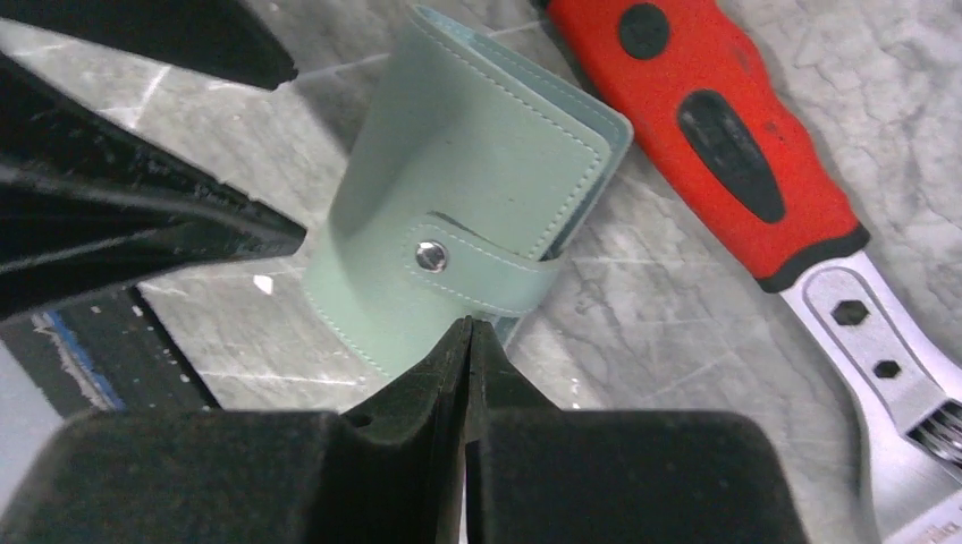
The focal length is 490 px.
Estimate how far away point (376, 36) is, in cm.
16.1
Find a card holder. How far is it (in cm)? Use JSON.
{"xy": [489, 150], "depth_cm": 13.1}
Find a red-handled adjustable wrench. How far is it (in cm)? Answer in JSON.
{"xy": [669, 59], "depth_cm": 12.6}
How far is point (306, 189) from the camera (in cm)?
19.0
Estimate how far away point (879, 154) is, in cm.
13.1
